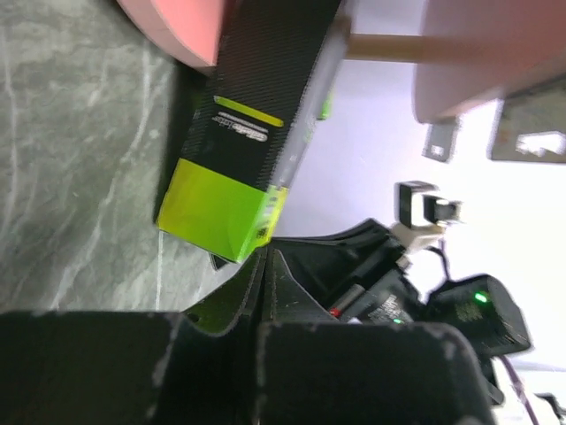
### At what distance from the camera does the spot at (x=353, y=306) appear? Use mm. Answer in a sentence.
The estimated depth of the spot at (x=353, y=306) from the camera is 295 mm.

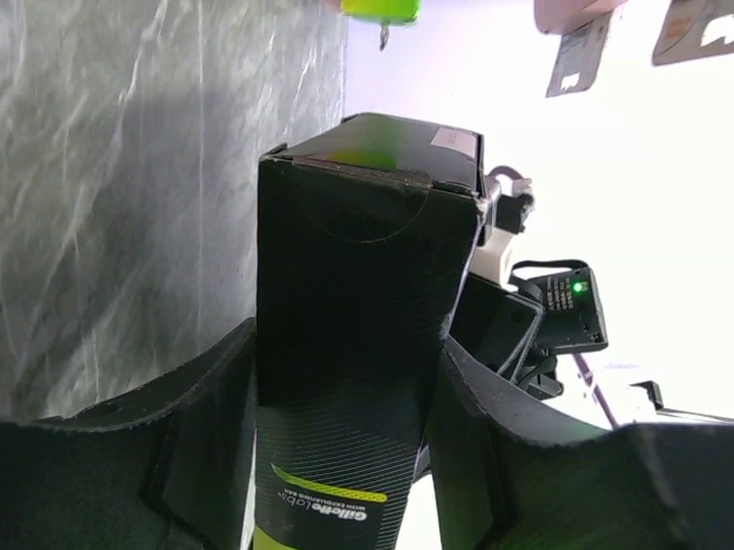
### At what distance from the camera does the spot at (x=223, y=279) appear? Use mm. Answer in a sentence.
The estimated depth of the spot at (x=223, y=279) from the camera is 242 mm.

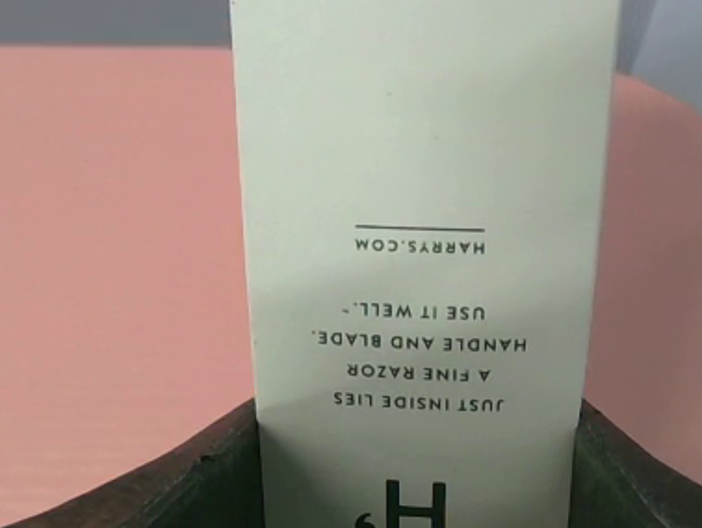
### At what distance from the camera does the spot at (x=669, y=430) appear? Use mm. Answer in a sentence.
The estimated depth of the spot at (x=669, y=430) from the camera is 177 mm.

